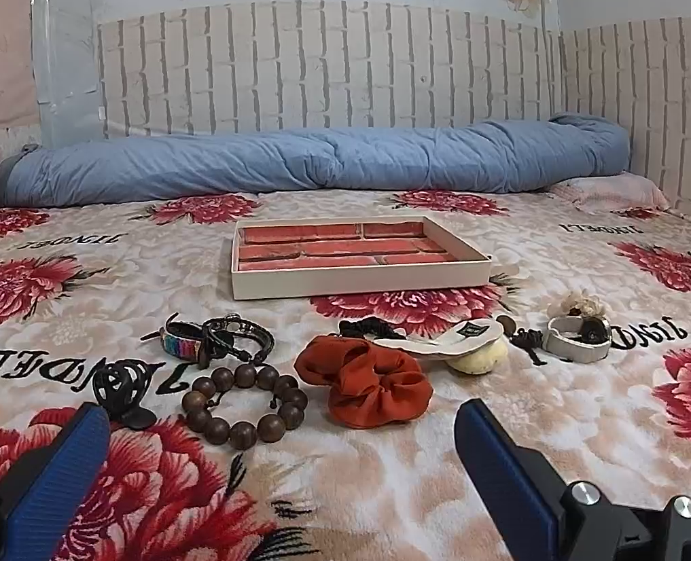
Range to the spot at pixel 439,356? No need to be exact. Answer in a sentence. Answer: The distance between the lens and the spot at pixel 439,356 is 34 cm.
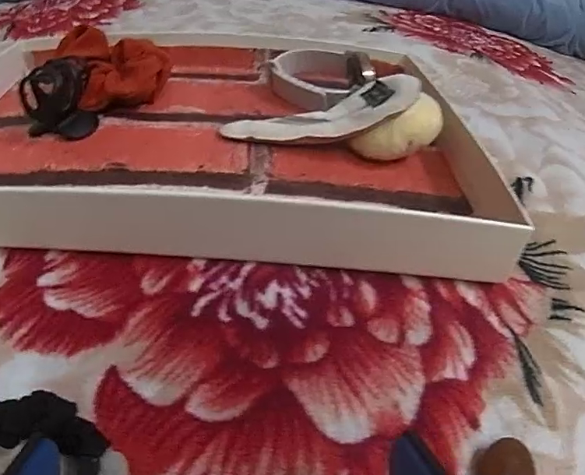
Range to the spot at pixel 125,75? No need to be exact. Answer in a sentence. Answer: The distance between the lens and the spot at pixel 125,75 is 29 cm.
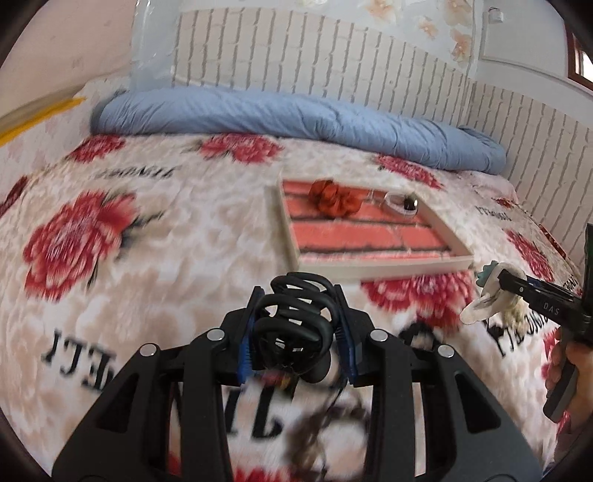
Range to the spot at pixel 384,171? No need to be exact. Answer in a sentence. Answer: The distance between the lens and the spot at pixel 384,171 is 66 cm.
